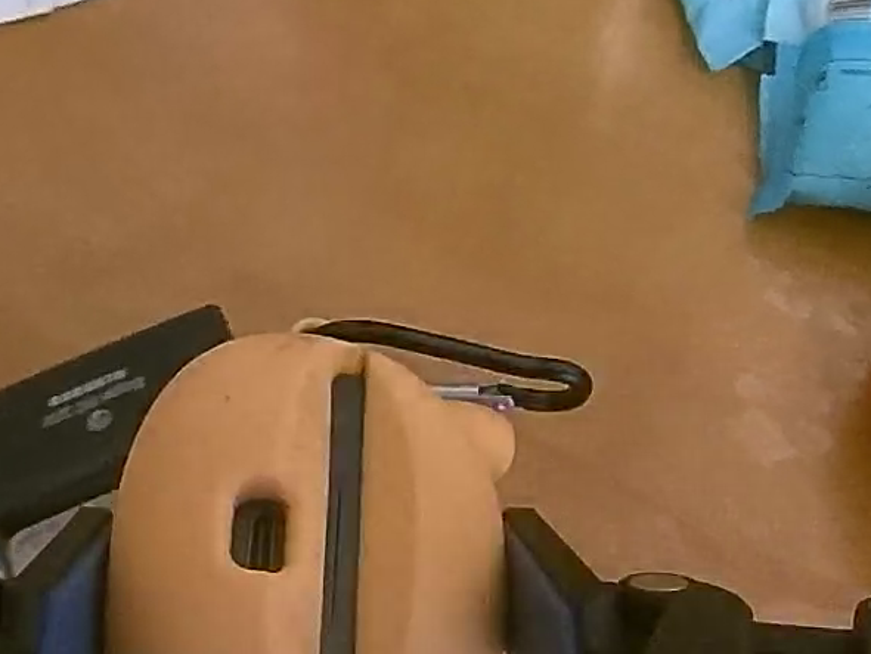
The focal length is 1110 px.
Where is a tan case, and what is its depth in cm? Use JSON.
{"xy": [309, 572], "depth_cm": 10.9}
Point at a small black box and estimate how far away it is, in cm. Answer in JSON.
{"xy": [87, 409], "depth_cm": 25.0}
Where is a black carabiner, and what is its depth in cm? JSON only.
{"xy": [471, 365], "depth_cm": 25.7}
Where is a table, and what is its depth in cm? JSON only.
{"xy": [324, 99], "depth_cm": 31.7}
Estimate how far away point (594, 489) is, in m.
0.23
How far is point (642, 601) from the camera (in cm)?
9.4
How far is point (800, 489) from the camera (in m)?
0.22
